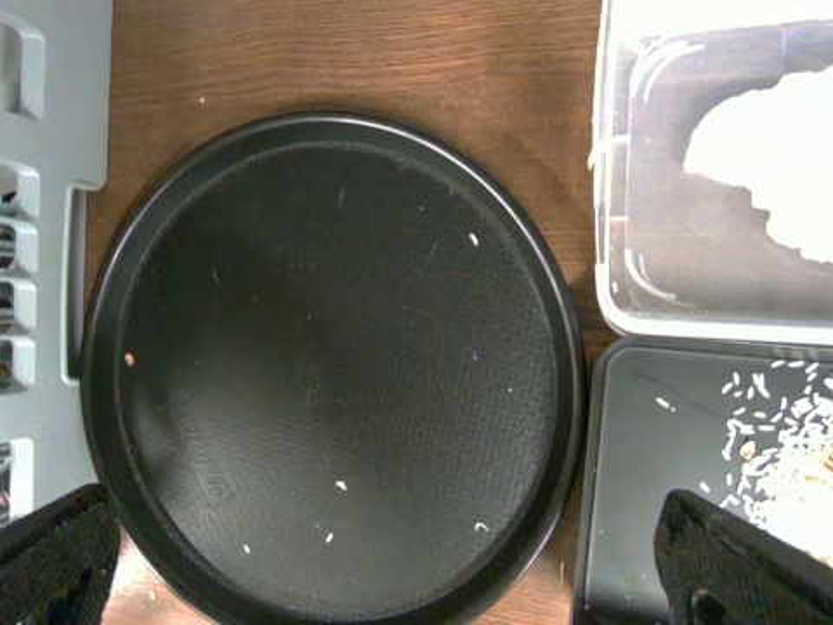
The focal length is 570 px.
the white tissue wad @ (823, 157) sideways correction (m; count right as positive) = +0.225
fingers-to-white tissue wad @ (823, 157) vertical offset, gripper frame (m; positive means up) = +0.024
